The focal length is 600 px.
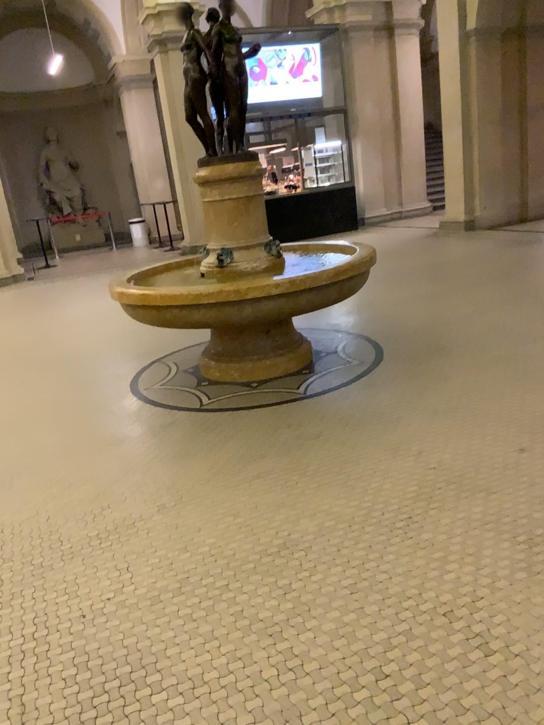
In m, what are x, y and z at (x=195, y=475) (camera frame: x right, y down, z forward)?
(-0.38, 0.61, 3.03)

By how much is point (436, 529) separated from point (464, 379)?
1.67m

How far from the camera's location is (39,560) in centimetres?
247

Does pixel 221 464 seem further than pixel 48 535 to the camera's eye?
Yes

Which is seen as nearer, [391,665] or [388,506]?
[391,665]

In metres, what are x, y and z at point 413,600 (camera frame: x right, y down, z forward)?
(0.47, 0.81, 1.97)

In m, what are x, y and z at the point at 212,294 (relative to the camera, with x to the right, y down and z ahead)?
(-0.36, -0.37, 3.73)

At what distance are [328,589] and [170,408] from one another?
2129 mm

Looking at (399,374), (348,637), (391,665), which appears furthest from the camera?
(399,374)

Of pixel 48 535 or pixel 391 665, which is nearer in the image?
pixel 391 665

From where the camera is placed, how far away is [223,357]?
14.5 ft

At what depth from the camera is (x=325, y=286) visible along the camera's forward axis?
3.83 m

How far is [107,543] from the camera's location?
253cm

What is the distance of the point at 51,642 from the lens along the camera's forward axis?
2004mm

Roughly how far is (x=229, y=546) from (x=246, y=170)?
2.73 metres

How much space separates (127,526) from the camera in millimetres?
2641

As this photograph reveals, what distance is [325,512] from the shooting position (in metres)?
2.55

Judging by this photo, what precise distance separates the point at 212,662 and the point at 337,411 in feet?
6.42

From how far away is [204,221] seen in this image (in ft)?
14.4

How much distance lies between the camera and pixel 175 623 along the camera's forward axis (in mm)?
2012

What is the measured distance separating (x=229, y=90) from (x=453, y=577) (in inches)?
138

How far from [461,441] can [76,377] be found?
3172 millimetres

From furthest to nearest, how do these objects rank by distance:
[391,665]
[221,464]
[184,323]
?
[184,323] > [221,464] > [391,665]
